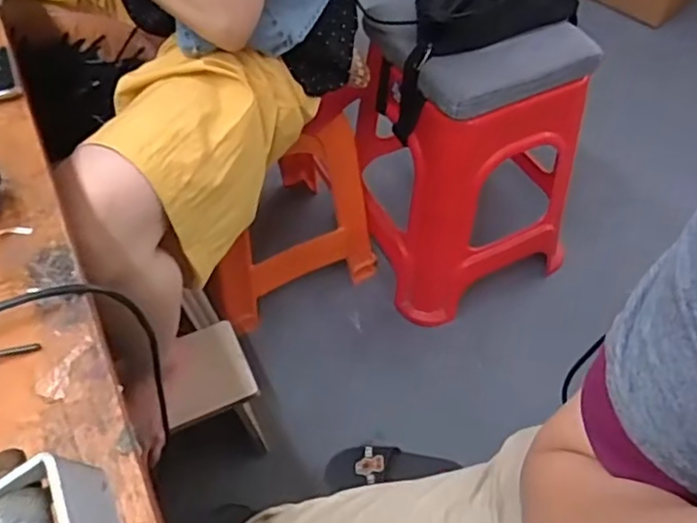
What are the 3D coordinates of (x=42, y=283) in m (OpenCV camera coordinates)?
(-0.207, 0.015, 0.427)

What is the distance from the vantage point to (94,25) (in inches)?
37.14

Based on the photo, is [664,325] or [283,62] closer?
[664,325]

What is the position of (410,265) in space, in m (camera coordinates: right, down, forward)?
(0.116, 0.008, 1.164)

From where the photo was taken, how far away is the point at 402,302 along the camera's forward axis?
1.236m

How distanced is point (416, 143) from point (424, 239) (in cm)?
18.0

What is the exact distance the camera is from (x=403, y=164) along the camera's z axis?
1.349 metres

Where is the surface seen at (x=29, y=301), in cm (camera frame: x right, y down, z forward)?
(-20.3, 2.5, 40.3)

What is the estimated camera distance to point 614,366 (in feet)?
0.952

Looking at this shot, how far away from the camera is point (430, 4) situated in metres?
0.914

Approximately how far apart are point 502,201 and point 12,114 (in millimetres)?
1262

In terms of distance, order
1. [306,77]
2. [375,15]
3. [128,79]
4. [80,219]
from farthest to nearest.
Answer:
1. [375,15]
2. [306,77]
3. [128,79]
4. [80,219]

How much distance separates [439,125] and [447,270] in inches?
12.26

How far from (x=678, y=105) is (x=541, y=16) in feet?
3.745

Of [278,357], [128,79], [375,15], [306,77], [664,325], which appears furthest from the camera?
[278,357]

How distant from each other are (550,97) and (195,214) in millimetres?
589

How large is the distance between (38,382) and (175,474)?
2.245 feet

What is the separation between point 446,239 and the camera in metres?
1.111

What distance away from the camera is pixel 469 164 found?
1.002 meters

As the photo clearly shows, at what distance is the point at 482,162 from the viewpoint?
1.006m

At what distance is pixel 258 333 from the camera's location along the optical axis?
1200 mm

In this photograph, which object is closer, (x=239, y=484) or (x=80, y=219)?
(x=80, y=219)
